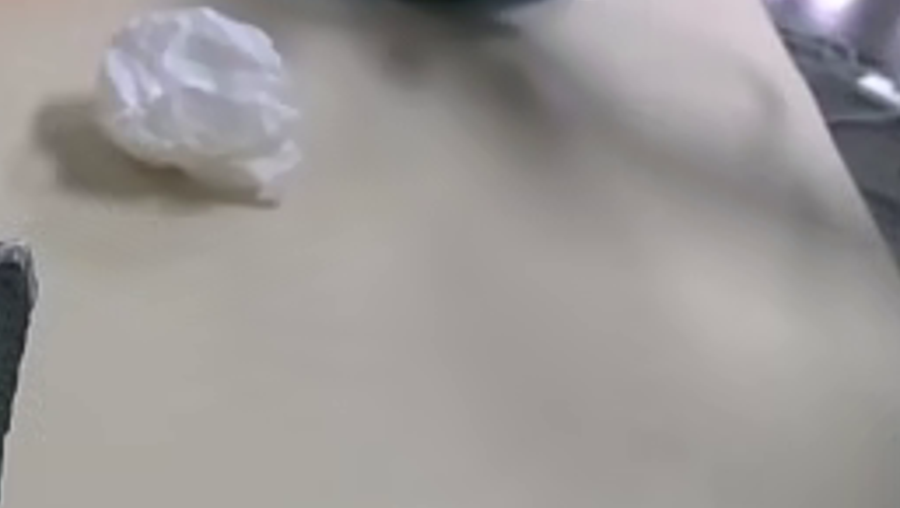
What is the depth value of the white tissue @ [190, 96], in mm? Roughly 366 mm.
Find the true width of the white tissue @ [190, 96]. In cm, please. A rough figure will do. 6 cm
